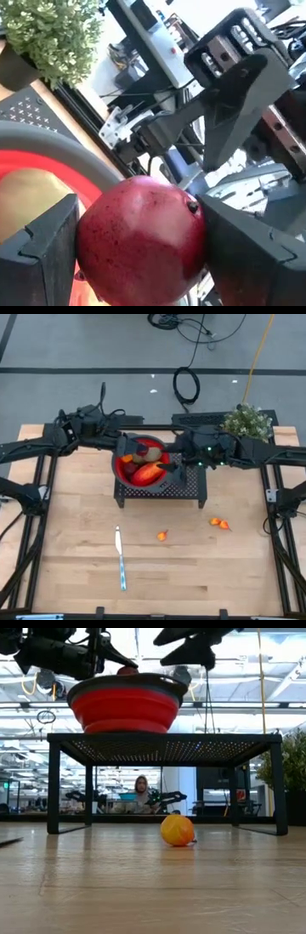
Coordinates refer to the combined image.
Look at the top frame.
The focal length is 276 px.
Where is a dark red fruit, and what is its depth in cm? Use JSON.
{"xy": [142, 238], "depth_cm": 8.4}
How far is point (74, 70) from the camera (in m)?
0.453
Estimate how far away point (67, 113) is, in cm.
62.7
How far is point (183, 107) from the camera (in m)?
0.594
